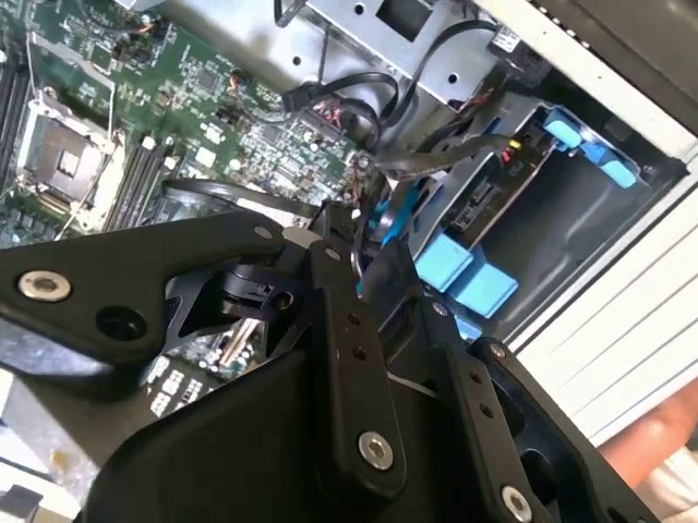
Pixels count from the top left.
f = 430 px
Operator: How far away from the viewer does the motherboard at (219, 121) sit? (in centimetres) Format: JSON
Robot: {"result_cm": 33.1}
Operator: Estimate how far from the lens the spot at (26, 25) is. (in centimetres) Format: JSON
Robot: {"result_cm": 30.9}
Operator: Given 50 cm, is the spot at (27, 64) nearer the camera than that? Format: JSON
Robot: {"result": true}
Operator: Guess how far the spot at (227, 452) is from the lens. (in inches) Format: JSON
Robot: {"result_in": 2.4}
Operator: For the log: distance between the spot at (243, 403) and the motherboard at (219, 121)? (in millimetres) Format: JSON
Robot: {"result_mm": 304}
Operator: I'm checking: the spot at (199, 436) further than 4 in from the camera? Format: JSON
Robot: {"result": false}
